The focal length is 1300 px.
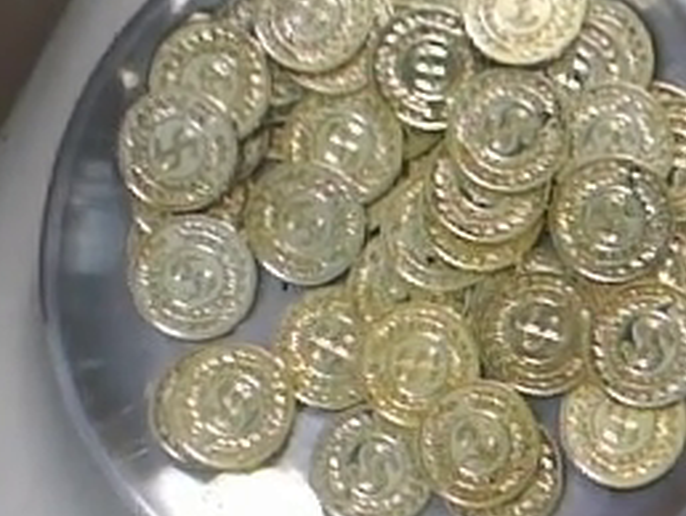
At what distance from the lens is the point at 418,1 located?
1.205 ft

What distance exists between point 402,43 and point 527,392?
0.333 ft

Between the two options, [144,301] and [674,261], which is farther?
[144,301]

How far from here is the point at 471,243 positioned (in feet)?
1.162

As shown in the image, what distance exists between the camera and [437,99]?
36.0cm

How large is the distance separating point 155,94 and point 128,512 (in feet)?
0.379

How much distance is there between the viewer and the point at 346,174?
366 mm

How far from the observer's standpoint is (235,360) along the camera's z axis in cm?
36.7

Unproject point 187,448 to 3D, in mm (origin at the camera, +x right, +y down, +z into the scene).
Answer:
(-42, 52, 363)

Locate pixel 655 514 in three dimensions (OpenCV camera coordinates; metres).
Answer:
(0.082, 0.068, 0.337)

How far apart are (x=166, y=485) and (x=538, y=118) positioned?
0.141 metres

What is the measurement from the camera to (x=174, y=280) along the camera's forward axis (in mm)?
372

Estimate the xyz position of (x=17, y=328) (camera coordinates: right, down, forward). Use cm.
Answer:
(-9.0, 2.0, 38.7)

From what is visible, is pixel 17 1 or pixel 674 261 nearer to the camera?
pixel 674 261

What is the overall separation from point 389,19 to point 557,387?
11.1 centimetres

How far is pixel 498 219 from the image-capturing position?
352 mm

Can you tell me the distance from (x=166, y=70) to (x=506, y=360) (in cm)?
12.4

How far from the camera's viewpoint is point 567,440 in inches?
13.52

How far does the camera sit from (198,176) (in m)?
0.372
